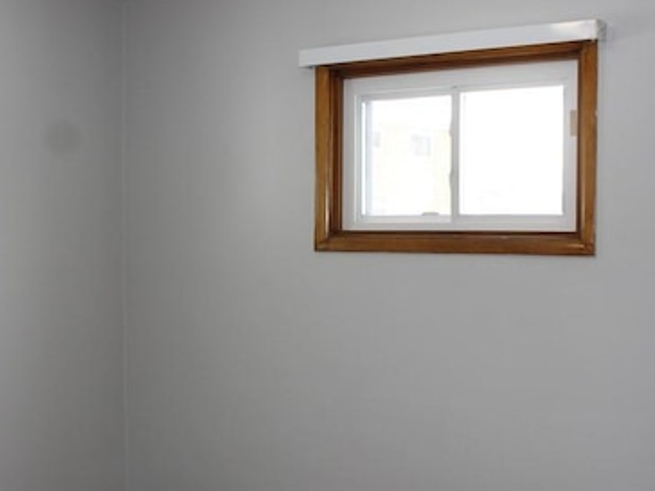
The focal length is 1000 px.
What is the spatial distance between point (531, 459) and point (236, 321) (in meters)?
1.31

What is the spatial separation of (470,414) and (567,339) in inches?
17.7

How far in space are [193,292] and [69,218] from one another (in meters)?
0.58

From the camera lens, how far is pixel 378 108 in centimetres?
378

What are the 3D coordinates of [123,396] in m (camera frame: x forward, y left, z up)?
(4.30, 0.88, -0.65)

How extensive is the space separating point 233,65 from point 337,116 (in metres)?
0.51

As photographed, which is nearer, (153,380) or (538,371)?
(538,371)

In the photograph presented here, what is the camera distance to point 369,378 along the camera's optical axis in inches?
145

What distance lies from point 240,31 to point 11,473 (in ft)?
6.37

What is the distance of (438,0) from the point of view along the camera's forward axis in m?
3.52

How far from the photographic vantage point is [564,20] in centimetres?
329

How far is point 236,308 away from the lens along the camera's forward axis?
4.00 meters

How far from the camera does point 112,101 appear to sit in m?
4.24

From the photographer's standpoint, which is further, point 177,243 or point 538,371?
point 177,243

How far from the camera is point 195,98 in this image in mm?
4098

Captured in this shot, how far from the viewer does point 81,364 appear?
4.11m

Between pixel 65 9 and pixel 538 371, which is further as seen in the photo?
pixel 65 9

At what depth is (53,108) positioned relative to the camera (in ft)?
13.0

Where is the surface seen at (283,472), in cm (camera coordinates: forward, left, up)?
(390, 17, -89)

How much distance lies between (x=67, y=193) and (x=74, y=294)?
410 mm

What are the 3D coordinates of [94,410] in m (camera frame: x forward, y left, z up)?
(4.17, 0.98, -0.70)
